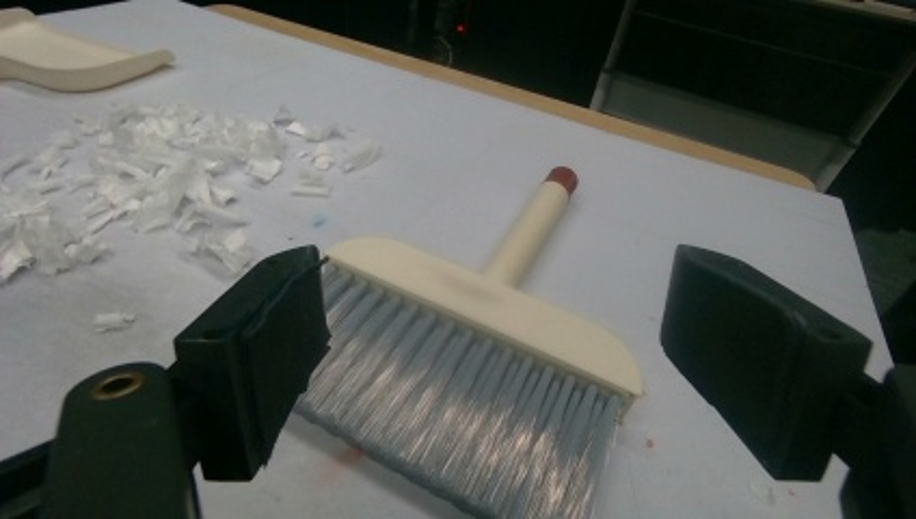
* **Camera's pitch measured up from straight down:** 50 deg
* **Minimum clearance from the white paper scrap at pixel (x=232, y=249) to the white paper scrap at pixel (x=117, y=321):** 2 inches
